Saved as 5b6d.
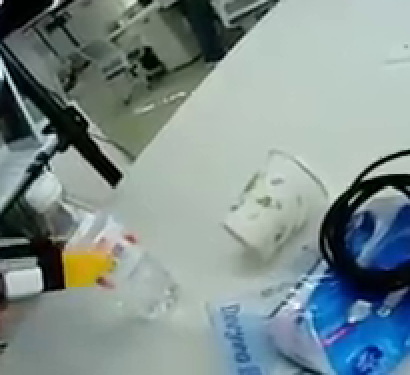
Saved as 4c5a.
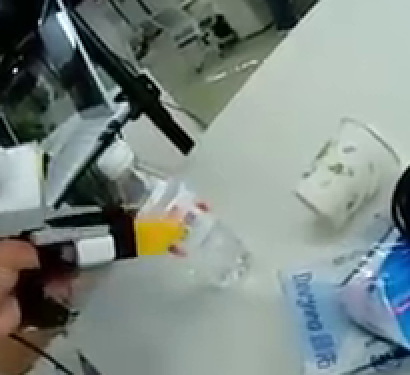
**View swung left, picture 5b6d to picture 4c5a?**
Yes

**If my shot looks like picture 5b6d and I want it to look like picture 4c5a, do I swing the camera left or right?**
Left

